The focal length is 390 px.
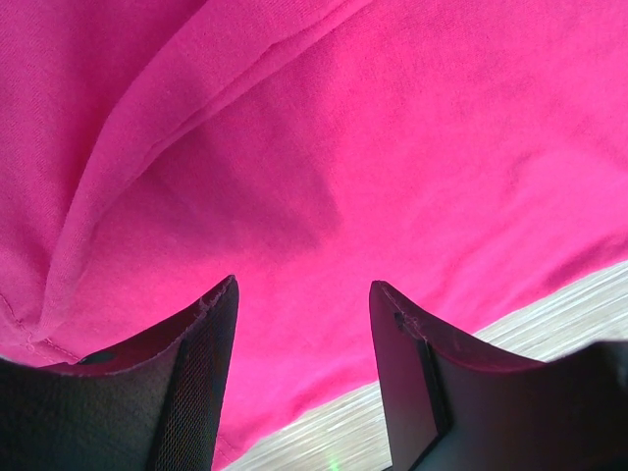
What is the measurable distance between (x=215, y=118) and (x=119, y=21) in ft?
0.121

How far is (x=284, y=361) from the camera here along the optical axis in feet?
0.719

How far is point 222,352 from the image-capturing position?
0.395ft

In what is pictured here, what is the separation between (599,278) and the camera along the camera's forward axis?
25.2 centimetres

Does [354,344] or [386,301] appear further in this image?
[354,344]

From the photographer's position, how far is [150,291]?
0.165 m

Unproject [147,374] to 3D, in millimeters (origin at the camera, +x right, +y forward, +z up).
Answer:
(-28, 65, -23)

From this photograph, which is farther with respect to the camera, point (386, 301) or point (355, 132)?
point (355, 132)

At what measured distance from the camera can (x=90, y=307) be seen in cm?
16.3

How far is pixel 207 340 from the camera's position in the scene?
0.102 metres

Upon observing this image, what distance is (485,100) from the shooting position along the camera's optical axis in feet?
0.493

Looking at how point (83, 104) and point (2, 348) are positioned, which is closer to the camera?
point (83, 104)

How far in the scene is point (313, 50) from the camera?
12.3cm

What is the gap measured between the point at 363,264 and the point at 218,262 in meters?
0.069

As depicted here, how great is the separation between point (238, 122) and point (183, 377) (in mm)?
84

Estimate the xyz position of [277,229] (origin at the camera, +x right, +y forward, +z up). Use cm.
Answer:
(-1.6, 16.2, 0.4)

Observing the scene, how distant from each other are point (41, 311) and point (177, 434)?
0.090 metres

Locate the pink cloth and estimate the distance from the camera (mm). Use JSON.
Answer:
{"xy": [393, 147], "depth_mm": 153}
